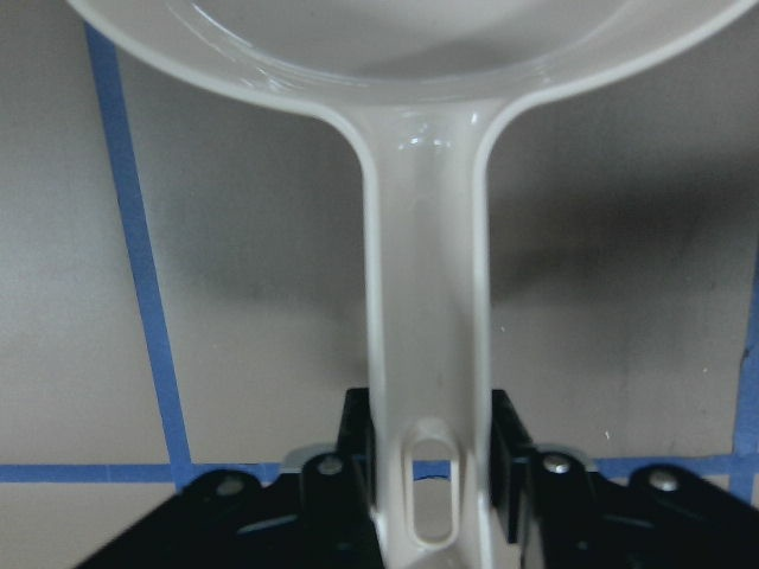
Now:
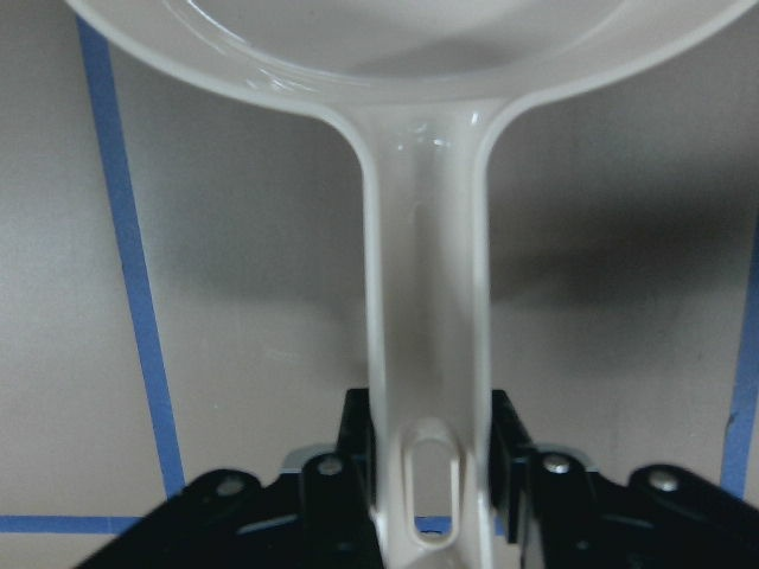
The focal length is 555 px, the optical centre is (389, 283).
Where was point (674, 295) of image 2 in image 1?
[685, 221]
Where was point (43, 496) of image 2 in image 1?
[39, 445]
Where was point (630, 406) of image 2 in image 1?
[640, 340]
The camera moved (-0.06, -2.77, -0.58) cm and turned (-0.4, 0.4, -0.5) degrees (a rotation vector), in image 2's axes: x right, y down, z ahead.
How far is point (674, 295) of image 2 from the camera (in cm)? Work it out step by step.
Match in image 1: (685, 221)
Lens distortion: small
Without the rotation = (685, 221) rotated by (0.4, -0.4, 0.5) degrees = (681, 220)
Shift in y = 220 − 295 = -75 px
Pixels from centre = 220 − 283 = -63 px
Depth = (focal length × move down − pixels from centre × move ahead) ÷ shift = (555 × (-2.77) − (-63) × (-0.58)) ÷ (-75) = (-1537.35 − 36.54) ÷ (-75) = -1573.89 ÷ (-75) = 21.0 cm
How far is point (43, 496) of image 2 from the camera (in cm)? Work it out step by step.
Match in image 1: (39, 445)
Lens distortion: small
Without the rotation = (39, 445) rotated by (0.4, -0.4, 0.5) degrees = (33, 438)
Shift in y = 438 − 496 = -58 px
Pixels from centre = 438 − 283 = 155 px
Depth = (focal length × move down − pixels from centre × move ahead) ÷ shift = (555 × (-2.77) − 155 × (-0.58)) ÷ (-58) = (-1537.35 − (-89.9)) ÷ (-58) = -1447.45 ÷ (-58) = 25.0 cm
